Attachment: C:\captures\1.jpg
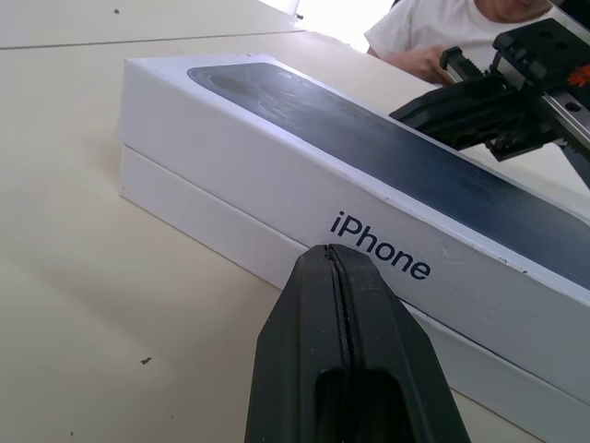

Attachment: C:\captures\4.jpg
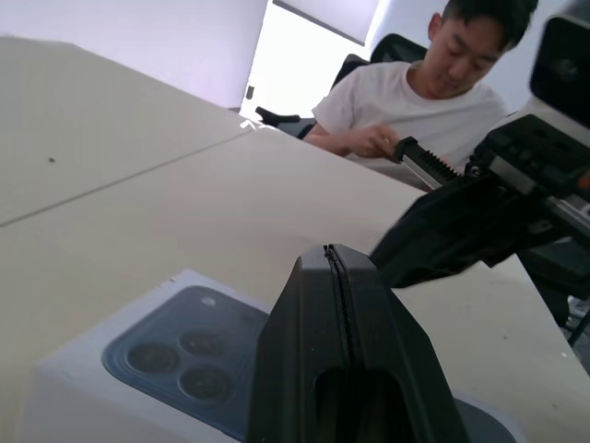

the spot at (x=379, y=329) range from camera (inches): 2.5
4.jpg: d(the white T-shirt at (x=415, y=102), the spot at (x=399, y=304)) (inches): 36.2
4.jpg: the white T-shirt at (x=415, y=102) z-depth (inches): 35.0
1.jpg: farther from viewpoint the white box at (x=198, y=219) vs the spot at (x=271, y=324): white box at (x=198, y=219)
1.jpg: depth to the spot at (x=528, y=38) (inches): 6.5
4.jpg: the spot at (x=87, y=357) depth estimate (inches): 3.8
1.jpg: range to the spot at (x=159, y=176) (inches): 4.5
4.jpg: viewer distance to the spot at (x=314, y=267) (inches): 3.1
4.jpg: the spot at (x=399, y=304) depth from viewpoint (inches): 2.7
